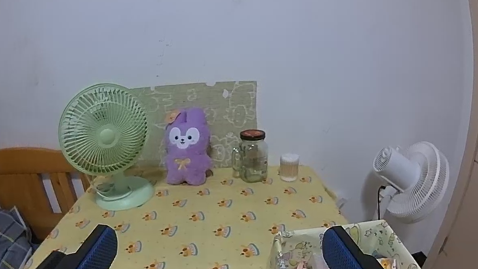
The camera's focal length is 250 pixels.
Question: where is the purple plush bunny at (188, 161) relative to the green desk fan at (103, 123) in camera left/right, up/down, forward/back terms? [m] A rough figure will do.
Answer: right by 0.16, then down by 0.09, then forward by 0.21

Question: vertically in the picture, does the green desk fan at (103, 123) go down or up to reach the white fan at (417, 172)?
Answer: down

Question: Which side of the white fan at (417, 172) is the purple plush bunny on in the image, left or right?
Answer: left

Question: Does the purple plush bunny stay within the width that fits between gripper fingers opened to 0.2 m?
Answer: yes

